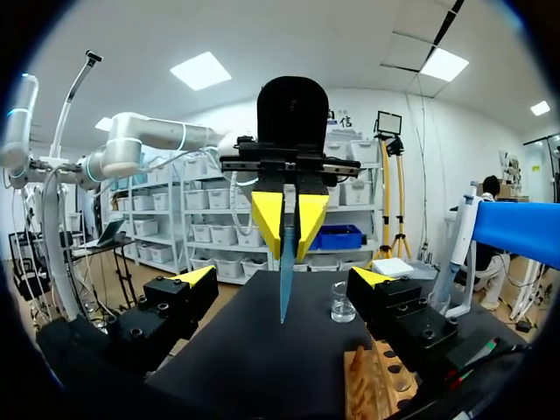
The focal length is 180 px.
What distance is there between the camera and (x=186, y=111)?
2.579 metres

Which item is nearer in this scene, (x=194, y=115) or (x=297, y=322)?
(x=297, y=322)

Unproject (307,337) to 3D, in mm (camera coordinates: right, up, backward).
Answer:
(50, -275, -306)

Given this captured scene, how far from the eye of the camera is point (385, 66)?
1.516 metres

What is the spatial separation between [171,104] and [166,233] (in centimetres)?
218.2

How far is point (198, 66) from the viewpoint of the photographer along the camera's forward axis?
1.509 meters

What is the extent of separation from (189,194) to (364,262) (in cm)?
226.3

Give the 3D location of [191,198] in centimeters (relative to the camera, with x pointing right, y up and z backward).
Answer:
(-114.9, 7.4, -209.7)

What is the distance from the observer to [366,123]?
2160 millimetres

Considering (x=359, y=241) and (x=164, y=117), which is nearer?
(x=359, y=241)

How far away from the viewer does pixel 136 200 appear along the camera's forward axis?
92.45 inches

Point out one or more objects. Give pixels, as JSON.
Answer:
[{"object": "pipette", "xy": [457, 249]}]

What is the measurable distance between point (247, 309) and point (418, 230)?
2.518m

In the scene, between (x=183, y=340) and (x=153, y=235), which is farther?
(x=153, y=235)

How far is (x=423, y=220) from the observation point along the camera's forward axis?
78.90 inches

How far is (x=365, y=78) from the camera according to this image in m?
1.877

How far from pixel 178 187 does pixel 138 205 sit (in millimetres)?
845

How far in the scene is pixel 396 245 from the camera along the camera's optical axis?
1.944 metres
